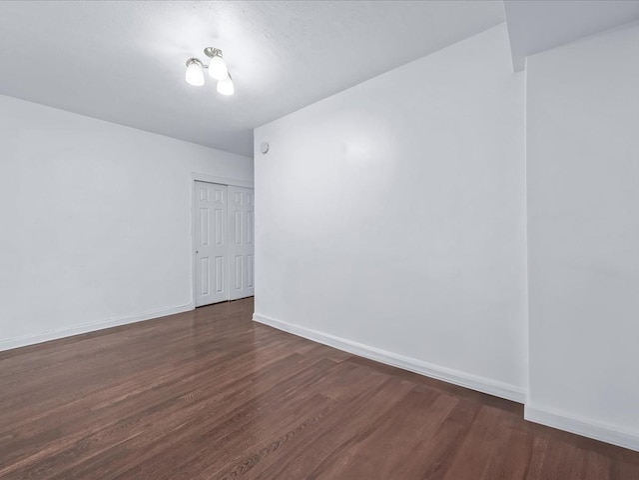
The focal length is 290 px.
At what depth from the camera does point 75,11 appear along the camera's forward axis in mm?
1811

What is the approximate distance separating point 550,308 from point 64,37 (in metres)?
3.73

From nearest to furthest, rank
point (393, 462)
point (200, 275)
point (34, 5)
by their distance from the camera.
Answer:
point (393, 462) < point (34, 5) < point (200, 275)

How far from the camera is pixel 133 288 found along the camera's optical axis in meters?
3.88

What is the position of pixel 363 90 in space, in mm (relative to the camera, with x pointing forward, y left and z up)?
(2721, -422, 1419)

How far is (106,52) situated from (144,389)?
260 centimetres

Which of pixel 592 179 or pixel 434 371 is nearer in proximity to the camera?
pixel 592 179

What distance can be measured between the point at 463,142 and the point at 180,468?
269 cm

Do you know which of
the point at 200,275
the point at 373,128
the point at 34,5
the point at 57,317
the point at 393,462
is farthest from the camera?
the point at 200,275

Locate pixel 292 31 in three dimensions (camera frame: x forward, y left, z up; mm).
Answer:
(2021, 194, 1470)

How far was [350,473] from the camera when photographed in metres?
1.40

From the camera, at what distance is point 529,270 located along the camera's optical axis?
181 cm

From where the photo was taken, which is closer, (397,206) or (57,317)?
(397,206)

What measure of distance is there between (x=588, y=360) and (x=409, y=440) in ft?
3.68

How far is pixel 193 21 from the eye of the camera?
6.20 feet

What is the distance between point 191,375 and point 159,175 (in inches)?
116

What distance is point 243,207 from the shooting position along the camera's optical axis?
5285 mm

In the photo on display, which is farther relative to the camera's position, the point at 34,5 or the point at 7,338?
the point at 7,338

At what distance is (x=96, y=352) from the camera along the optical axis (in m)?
2.90

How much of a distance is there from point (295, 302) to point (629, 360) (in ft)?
8.92

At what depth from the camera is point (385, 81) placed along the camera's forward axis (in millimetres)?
2564

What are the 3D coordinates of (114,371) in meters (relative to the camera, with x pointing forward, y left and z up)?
(2.50, 1.79, -1.15)

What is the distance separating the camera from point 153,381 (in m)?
2.31
